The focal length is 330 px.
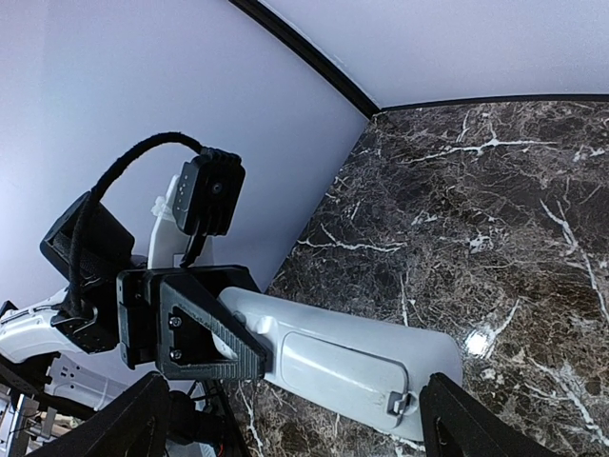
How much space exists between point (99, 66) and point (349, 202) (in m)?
0.569

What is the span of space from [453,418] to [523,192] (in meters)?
0.365

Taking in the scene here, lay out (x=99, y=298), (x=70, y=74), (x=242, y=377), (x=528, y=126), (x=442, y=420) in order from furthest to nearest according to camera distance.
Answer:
(x=70, y=74) > (x=528, y=126) > (x=99, y=298) > (x=242, y=377) > (x=442, y=420)

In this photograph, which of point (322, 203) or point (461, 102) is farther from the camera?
point (322, 203)

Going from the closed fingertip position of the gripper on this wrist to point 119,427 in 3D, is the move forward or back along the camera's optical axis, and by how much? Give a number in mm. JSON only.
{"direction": "back", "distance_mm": 32}

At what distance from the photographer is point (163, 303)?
0.582 feet

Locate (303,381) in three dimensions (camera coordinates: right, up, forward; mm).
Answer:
(3, -67, 133)

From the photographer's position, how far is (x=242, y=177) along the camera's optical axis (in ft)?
0.663

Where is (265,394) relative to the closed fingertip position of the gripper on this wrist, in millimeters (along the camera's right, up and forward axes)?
(-53, -235, 423)

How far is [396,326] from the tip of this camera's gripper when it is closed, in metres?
0.049

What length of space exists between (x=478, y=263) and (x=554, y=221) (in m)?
0.105

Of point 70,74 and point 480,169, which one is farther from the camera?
point 70,74

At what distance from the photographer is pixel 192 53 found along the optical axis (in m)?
0.579

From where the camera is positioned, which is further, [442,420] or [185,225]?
[185,225]

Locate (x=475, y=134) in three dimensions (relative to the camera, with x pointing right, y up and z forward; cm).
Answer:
(27.9, 14.7, 43.9)

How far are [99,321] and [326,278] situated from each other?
0.386 meters

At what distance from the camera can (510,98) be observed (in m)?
0.404

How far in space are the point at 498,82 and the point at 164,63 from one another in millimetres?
617

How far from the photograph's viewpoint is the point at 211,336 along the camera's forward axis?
0.189 meters

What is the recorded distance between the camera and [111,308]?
0.260 metres

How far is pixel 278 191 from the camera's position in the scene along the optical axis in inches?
28.25

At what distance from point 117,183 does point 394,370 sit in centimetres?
62.2

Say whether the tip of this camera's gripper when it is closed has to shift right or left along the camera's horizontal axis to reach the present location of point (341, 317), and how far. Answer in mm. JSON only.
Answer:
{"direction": "right", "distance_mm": 19}

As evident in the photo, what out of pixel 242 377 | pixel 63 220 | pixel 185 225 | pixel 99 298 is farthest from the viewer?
pixel 99 298

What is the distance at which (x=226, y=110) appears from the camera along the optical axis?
2.084ft

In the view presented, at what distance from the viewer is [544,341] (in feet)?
0.777

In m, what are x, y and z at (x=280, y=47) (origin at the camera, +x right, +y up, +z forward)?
(-0.034, 0.407, 0.652)
